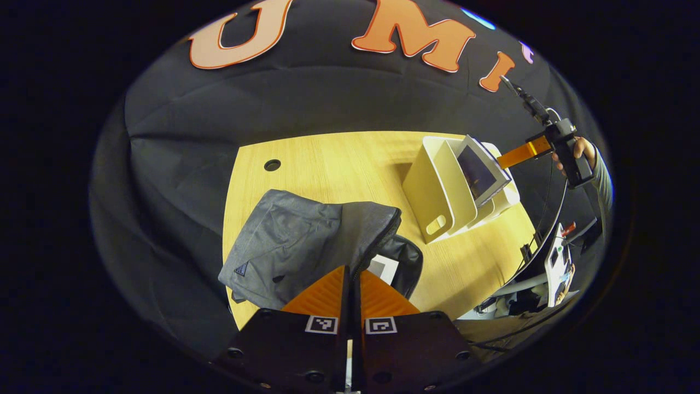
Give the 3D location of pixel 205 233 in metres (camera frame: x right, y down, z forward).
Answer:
(-0.609, 0.160, 0.549)

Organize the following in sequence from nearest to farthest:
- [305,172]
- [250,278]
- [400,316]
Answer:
[400,316], [250,278], [305,172]

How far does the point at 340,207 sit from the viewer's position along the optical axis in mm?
439

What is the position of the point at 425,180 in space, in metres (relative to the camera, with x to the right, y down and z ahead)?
(0.189, -0.056, 0.400)

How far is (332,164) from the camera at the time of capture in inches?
21.62

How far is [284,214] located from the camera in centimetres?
41.0

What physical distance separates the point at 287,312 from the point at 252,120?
620mm

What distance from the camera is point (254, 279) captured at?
0.310 metres

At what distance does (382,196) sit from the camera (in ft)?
1.630

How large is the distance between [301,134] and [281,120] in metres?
0.107

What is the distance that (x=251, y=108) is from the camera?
423mm

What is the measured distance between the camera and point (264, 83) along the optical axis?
355mm

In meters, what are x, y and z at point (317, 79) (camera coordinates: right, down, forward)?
(-0.091, -0.398, 0.385)

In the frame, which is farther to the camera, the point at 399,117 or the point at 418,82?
the point at 399,117

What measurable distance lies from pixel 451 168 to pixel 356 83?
0.396 metres

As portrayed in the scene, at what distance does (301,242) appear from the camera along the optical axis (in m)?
0.382

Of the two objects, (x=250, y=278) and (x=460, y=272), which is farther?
(x=460, y=272)

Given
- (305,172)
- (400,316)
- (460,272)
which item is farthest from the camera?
(305,172)

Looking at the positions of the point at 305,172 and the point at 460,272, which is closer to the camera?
the point at 460,272

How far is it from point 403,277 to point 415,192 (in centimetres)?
25.2

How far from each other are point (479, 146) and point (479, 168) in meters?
0.062

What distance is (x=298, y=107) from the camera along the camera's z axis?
47.5cm

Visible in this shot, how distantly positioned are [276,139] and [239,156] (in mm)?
164
